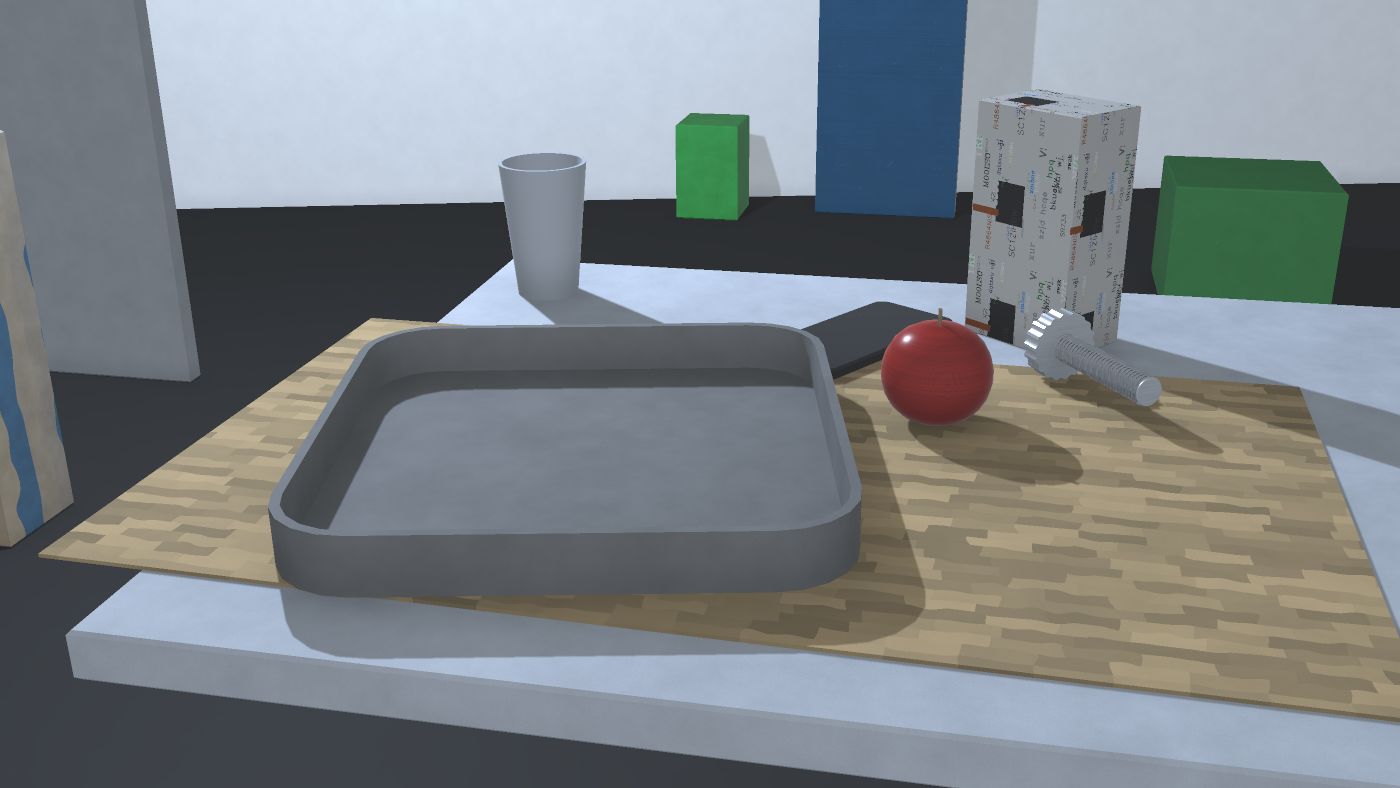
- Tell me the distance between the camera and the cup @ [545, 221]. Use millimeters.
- Somewhere near 1135 millimeters.
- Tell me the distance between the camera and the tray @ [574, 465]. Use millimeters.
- Somewhere near 853 millimeters.
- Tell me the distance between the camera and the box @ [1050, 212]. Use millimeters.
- Somewhere near 1000 millimeters.
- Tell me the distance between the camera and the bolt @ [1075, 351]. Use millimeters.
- Somewhere near 954 millimeters.
